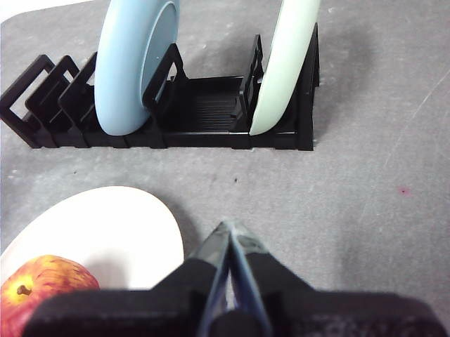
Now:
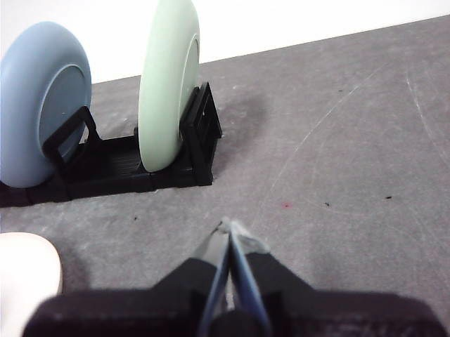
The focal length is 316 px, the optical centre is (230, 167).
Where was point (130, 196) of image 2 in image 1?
[226, 152]
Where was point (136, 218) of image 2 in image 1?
[236, 180]
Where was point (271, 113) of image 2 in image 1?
[379, 56]
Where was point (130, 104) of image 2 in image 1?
[206, 25]
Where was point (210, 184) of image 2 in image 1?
[311, 149]
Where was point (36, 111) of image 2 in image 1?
[140, 67]
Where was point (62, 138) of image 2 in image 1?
[157, 86]
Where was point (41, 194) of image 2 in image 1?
[138, 139]
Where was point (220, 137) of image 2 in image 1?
[318, 85]
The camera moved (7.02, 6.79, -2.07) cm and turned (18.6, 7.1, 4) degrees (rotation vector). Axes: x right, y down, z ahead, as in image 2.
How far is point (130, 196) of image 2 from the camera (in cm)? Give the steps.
Same point in image 1: (226, 152)
Lens distortion: small
Without the rotation = (226, 152) rotated by (-18.6, -7.1, -4) degrees = (188, 259)
Shift in y = 259 − 196 = 63 px
Pixels from centre = 259 − 167 = 92 px
Depth = (focal length × move down − pixels from centre × move ahead) ÷ shift = (316 × 6.79 − 92 × (-2.07)) ÷ 63 = (2145.64 − (-190.44)) ÷ 63 = 2336.08 ÷ 63 = 37.1 cm
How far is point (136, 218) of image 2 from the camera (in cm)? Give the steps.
Same point in image 1: (236, 180)
Lens distortion: small
Without the rotation = (236, 180) rotated by (-18.6, -7.1, -4) degrees = (200, 289)
Shift in y = 289 − 218 = 71 px
Pixels from centre = 289 − 167 = 122 px
Depth = (focal length × move down − pixels from centre × move ahead) ÷ shift = (316 × 6.79 − 122 × (-2.07)) ÷ 71 = (2145.64 − (-252.54)) ÷ 71 = 2398.18 ÷ 71 = 33.8 cm
